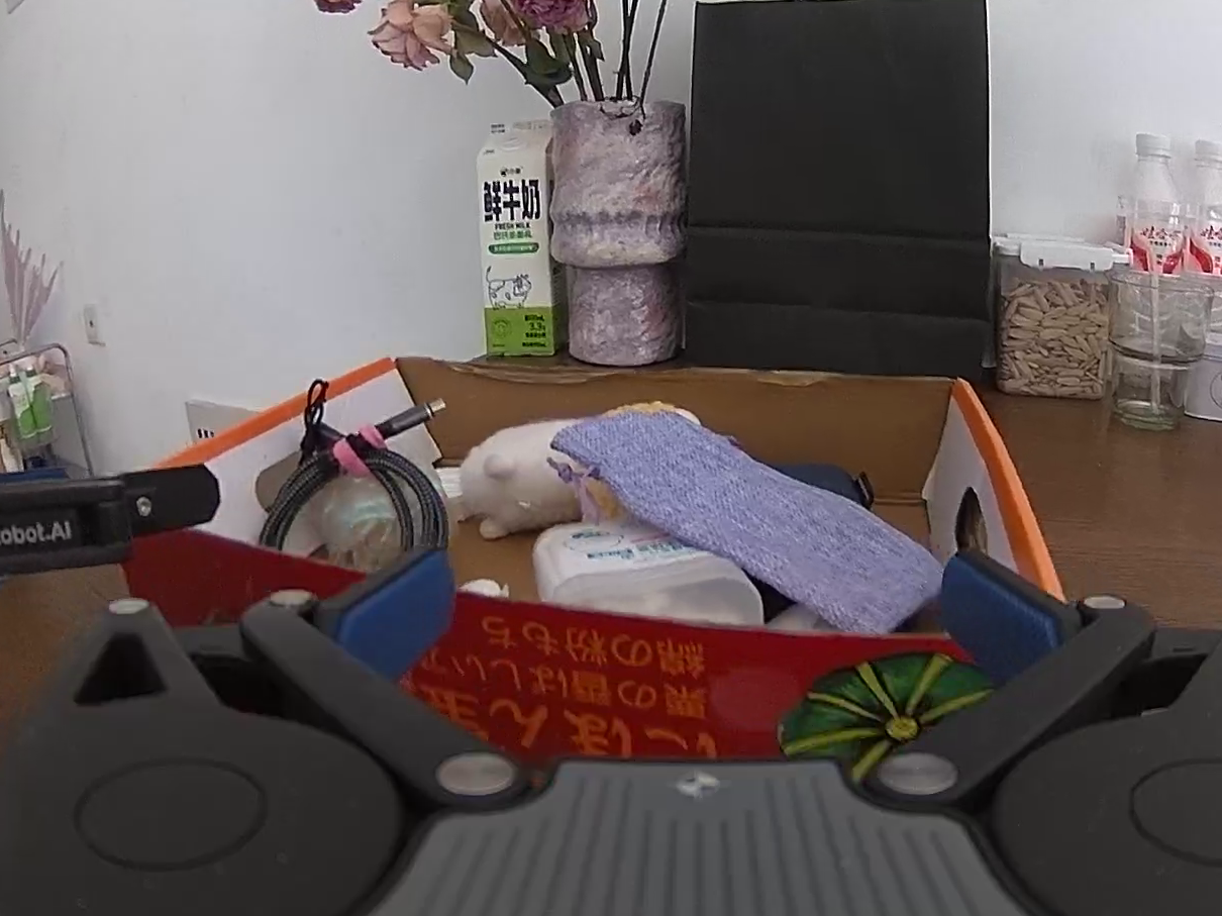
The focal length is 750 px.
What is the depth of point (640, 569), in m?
0.228
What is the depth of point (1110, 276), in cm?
53.1
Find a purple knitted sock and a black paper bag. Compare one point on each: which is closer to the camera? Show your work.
Purple knitted sock: at (690, 483), depth: about 28.3 cm
Black paper bag: at (841, 118), depth: about 57.7 cm
Depths: 28.3 < 57.7
Answer: purple knitted sock
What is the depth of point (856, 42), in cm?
56.0
